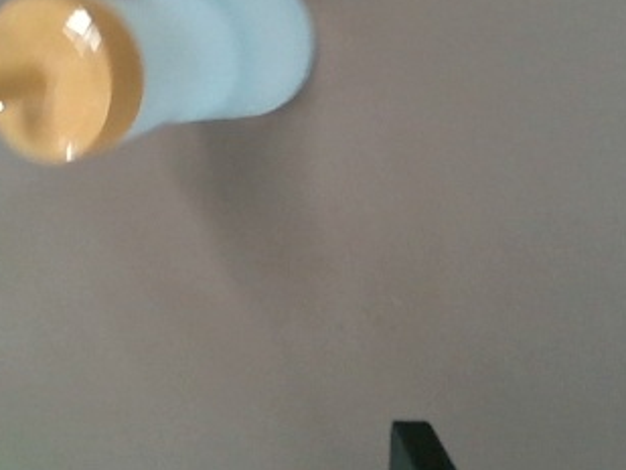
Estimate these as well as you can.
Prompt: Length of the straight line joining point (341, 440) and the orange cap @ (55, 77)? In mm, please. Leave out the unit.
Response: 264

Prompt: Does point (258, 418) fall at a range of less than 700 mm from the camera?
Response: yes

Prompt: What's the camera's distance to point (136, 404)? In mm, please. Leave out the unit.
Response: 465

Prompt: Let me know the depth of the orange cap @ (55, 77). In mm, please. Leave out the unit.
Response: 228

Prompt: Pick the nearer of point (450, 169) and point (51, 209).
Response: point (450, 169)

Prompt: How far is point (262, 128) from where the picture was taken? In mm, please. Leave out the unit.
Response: 387

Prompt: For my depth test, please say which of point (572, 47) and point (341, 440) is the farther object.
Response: point (341, 440)

